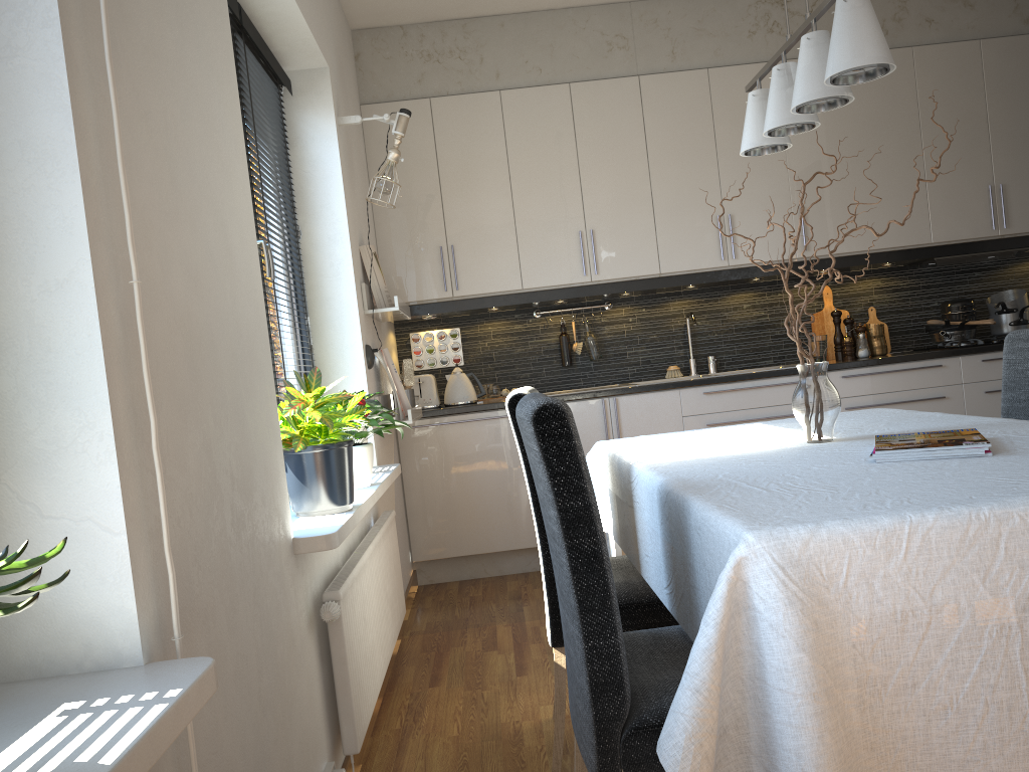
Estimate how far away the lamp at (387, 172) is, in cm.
360.9
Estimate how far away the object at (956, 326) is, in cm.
480.2
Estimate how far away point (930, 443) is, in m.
1.736
